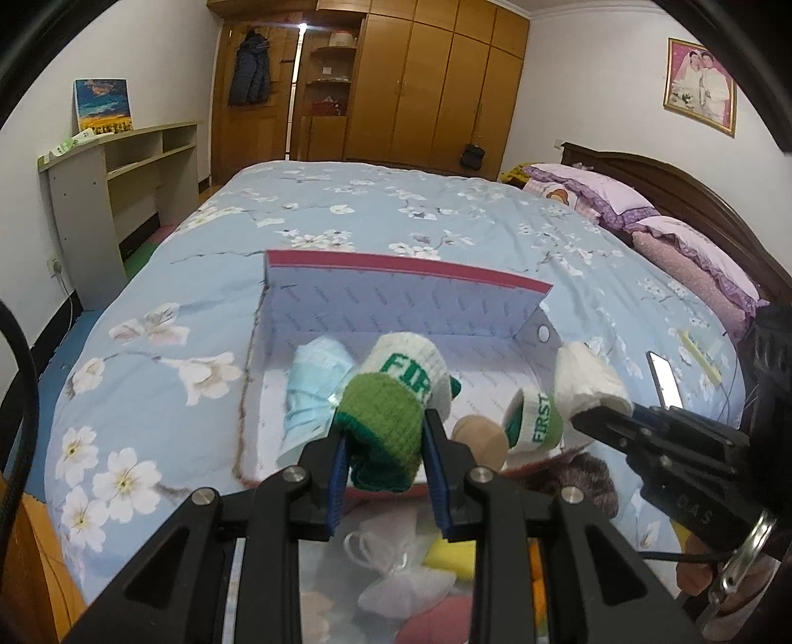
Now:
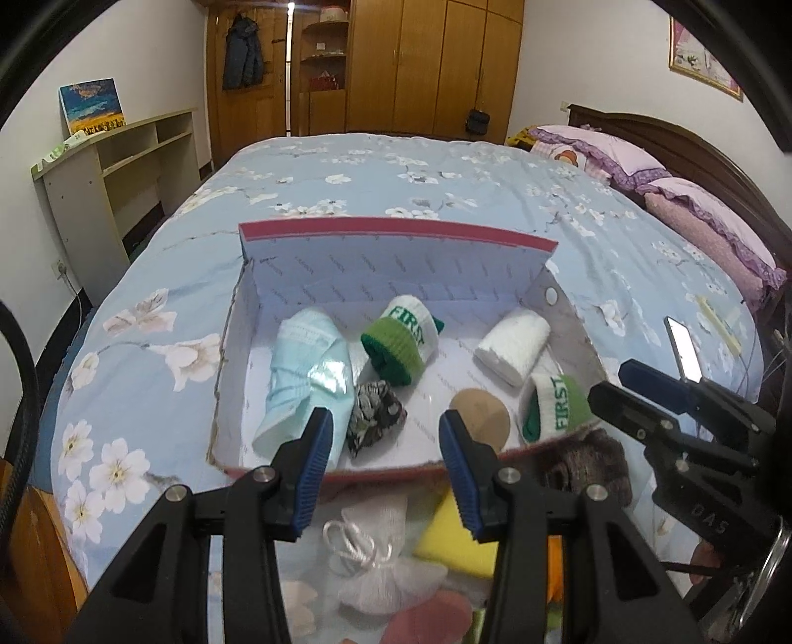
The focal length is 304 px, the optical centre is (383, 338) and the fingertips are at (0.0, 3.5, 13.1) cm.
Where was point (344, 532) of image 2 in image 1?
[363, 543]
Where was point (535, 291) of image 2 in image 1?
[528, 328]
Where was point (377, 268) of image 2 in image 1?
[388, 302]
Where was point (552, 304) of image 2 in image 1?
[544, 341]
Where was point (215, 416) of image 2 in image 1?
[241, 431]
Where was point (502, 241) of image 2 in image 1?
[502, 283]
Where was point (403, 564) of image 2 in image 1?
[416, 572]
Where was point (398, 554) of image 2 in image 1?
[411, 563]
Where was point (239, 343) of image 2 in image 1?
[257, 364]
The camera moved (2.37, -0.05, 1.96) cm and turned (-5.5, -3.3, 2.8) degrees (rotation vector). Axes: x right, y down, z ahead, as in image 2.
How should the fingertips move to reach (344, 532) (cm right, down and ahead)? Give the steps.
Match in image 1: (363, 543)
Lens distortion: too large to triangulate
Depth by eye ≈ 13.2 cm
Right of the camera ≈ -2.0 cm
Down from the camera ≈ 9.9 cm
Offset = (right, down, depth) - fingertips = (-2.0, 9.9, 13.2) - (0.0, 3.5, 13.1) = (-2.0, 6.4, 0.1) cm
Would closing now pinch that exact spot? no
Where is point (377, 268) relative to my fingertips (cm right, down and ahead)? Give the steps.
Match in image 1: (388, 302)
Lens distortion: small
With the camera's turn undone = (388, 302) rotated by (5.5, 3.3, -2.8) degrees = (403, 271)
Parallax in x = 403 - 377 = 26 px
Pixels from centre = 403 - 383 = 20 px
Depth = (focal length * move right - pixels from centre * move ahead) / parallax = (304 * 2.37 - 20 * 1.96) / 26 = (720.48 - 39.2) / 26 = 681.28 / 26 = 26.2 cm
Right of the camera ≈ -0.5 cm
Down from the camera ≈ -6.2 cm
Offset = (right, down, depth) - fingertips = (-0.5, -6.2, 26.2) - (0.0, 3.5, 13.1) = (-0.5, -9.7, 13.1) cm
Would closing now pinch that exact spot? no
